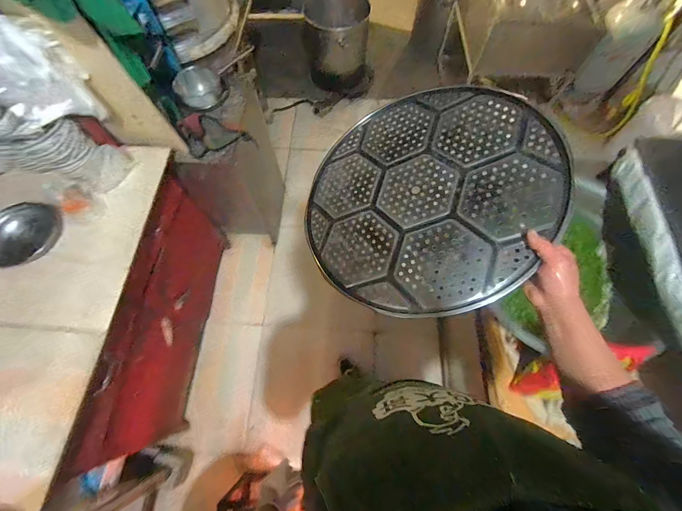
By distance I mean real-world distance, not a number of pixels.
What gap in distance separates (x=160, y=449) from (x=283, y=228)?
127.5 cm

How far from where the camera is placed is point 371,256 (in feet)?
2.019

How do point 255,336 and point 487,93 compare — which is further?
point 255,336

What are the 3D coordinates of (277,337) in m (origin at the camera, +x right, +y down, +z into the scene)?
(-0.387, 0.505, 1.775)

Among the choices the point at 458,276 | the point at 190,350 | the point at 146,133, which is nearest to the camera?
the point at 458,276

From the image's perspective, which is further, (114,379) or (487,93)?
(114,379)

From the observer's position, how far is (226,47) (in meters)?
1.379

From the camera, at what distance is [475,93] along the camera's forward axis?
2.117 feet

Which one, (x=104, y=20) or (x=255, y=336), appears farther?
(x=255, y=336)

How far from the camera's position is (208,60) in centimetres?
132.9

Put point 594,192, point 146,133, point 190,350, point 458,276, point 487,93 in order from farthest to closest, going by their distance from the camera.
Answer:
point 190,350 → point 594,192 → point 146,133 → point 487,93 → point 458,276

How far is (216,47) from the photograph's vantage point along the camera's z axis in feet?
4.363

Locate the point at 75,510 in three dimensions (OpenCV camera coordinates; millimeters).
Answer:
(-867, 833, 948)

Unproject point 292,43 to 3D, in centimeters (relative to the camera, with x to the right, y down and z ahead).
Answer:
(-33.1, -146.1, 199.8)

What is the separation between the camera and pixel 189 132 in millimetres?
977

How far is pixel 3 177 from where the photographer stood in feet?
2.714

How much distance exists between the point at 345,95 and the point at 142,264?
1909mm

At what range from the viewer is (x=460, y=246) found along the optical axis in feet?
1.778

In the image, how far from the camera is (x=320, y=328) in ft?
6.287

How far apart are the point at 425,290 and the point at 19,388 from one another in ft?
3.379

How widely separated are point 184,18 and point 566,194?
148.4 centimetres

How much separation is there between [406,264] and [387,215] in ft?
0.403

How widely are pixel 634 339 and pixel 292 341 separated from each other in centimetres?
157.0
